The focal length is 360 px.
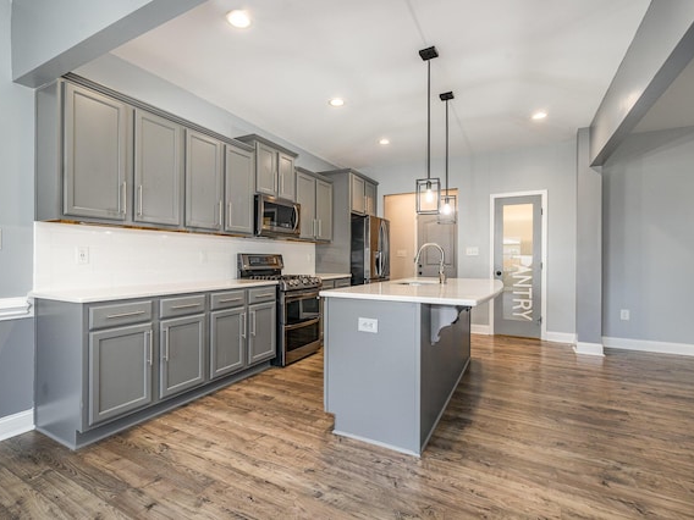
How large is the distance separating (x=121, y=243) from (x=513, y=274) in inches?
188

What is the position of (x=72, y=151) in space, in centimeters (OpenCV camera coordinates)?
(-170, -67, 218)

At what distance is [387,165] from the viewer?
6.03m

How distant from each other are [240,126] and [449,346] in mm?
3051

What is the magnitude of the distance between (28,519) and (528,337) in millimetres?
5288

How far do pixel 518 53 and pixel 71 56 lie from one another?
9.62 feet

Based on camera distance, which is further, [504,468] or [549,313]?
[549,313]

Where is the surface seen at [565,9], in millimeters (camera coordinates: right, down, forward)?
(1335, -1543, 2289)

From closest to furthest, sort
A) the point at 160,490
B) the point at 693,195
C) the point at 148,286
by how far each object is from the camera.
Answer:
the point at 160,490 < the point at 148,286 < the point at 693,195

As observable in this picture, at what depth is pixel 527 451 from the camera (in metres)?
2.13

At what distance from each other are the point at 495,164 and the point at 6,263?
5438 millimetres

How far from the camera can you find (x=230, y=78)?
3.08m

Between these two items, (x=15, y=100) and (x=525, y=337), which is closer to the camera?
(x=15, y=100)

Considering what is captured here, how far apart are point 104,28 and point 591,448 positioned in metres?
3.42

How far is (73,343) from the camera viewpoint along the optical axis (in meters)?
2.03

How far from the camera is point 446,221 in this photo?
5.69 meters

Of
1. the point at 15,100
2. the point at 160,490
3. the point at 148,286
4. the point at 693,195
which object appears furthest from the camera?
the point at 693,195

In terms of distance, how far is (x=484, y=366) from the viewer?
12.4 ft

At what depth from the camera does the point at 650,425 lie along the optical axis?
2.50 metres

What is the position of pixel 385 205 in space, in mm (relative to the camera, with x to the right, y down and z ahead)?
(656, -945, 6338)

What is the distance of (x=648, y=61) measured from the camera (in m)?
2.26

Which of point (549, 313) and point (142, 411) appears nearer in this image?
point (142, 411)

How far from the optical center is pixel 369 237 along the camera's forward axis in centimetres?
523
